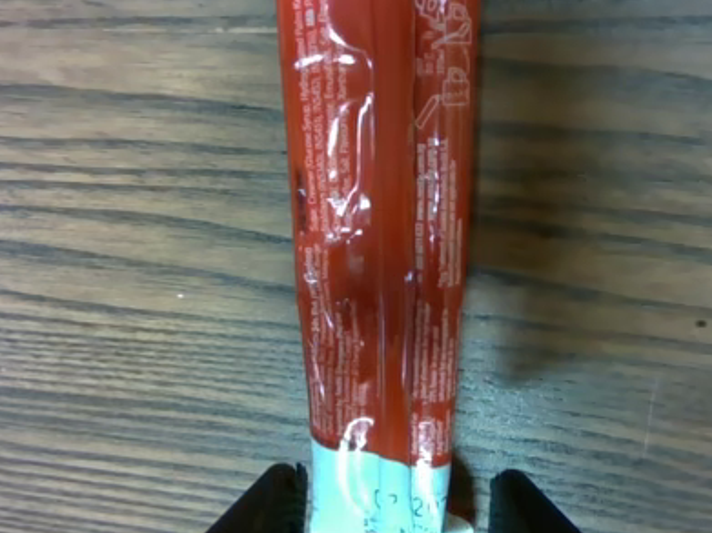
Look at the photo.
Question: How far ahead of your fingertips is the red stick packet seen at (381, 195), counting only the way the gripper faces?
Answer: 12mm

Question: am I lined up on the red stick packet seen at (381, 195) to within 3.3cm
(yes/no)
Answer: no

